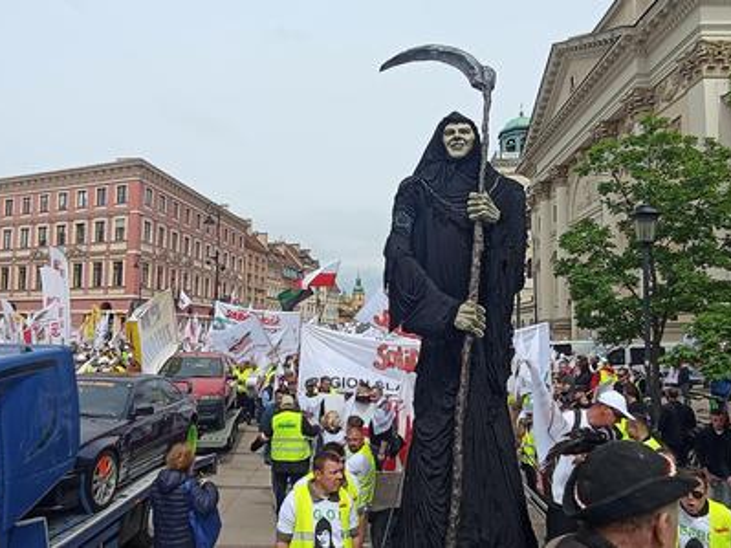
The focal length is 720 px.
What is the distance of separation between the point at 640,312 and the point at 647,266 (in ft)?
17.7

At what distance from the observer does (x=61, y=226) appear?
69.1 metres

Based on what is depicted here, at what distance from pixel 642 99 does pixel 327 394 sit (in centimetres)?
3233

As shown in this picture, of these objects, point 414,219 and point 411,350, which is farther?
point 411,350

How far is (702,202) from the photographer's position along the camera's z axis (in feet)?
49.4

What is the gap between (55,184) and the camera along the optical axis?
228 ft

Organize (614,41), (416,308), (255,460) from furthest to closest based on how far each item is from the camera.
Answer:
(614,41) > (255,460) > (416,308)

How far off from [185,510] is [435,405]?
2831 millimetres

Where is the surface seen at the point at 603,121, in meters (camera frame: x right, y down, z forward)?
(13.46, -8.59, 40.72)

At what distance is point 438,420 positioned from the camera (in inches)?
149

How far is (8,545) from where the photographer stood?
4863 mm

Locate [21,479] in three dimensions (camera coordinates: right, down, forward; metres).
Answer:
(-2.36, 1.40, 5.01)

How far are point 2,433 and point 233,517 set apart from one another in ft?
18.2

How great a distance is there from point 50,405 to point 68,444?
46 cm

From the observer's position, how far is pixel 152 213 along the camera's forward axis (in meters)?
67.3

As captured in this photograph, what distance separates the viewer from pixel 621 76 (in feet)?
131

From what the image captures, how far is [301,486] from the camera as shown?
5197 mm

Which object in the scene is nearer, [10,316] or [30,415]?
[30,415]

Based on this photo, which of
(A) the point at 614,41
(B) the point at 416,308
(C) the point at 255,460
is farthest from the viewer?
(A) the point at 614,41

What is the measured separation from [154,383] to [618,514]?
9.75 m

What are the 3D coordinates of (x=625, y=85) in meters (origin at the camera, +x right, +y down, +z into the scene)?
(14.16, -10.26, 39.17)

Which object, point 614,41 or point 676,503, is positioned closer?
point 676,503

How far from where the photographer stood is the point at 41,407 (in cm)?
545
